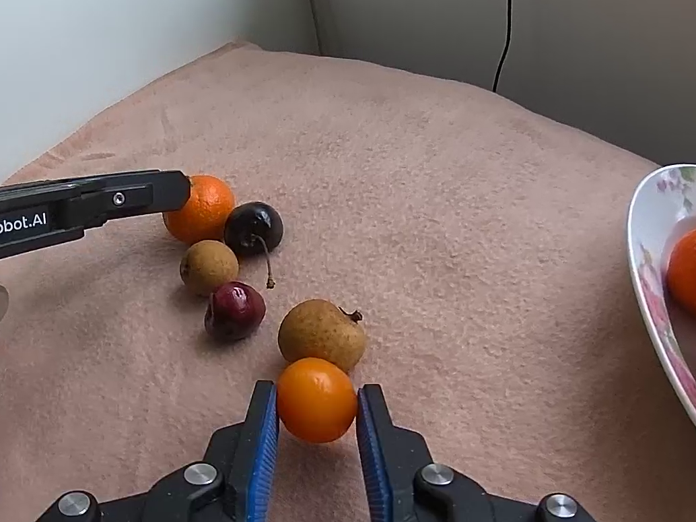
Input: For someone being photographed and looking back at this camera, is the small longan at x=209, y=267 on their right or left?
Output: Right
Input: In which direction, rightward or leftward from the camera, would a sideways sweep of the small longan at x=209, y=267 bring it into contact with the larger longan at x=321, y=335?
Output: Rightward
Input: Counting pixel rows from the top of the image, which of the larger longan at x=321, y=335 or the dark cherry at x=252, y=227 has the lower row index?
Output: The dark cherry
